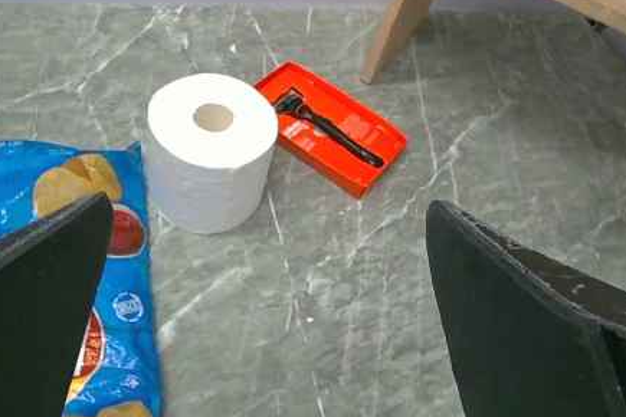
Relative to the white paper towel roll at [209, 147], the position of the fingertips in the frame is lower.
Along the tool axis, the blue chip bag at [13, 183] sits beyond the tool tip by 7.4 inches.
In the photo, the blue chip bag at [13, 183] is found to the left of the gripper.
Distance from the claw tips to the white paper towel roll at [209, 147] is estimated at 12.5 inches.
